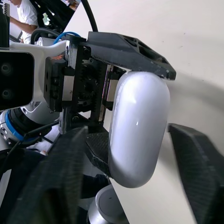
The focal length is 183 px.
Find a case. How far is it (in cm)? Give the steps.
Position in the image: (138, 126)
Opposite edges: (128, 187), (146, 72)
Size in the image = sqrt((146 - 128)^2 + (187 - 72)^2) = 116 px
Actual size: about 5.1 cm
Distance = focal length * actual size / size in the image = 183 * 5.1 / 116 = 8.0 cm
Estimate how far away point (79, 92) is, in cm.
14.1
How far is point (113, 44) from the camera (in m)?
0.10
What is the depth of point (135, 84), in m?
0.08
